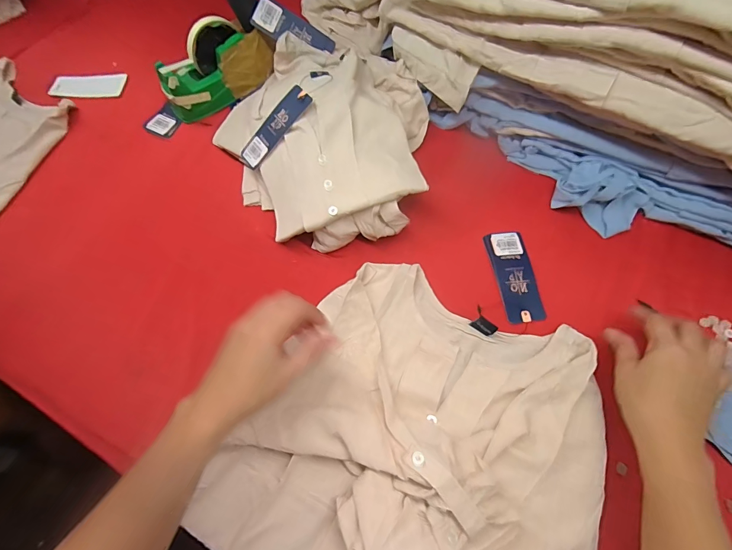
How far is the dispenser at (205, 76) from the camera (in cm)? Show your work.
Edges: (201, 17), (201, 120)
Real size ≈ 15.9 cm
Size in the image = 120 - 17 = 103 px
Focal length ≈ 370 px
Distance = focal length × real size / size in the image = 370 × 15.9 / 103 = 57.1 cm
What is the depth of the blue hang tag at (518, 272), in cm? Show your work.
Edges: (501, 232), (528, 322)
Real size ≈ 11.5 cm
Size in the image = √((528 - 501)² + (322 - 232)²) = 94 px
Distance = focal length × real size / size in the image = 370 × 11.5 / 94 = 45.3 cm
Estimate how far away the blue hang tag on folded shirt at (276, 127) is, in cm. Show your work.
Edges: (304, 91), (244, 164)
Real size ≈ 12.8 cm
Size in the image = √((304 - 244)² + (164 - 91)²) = 94 px
Distance = focal length × real size / size in the image = 370 × 12.8 / 94 = 50.4 cm
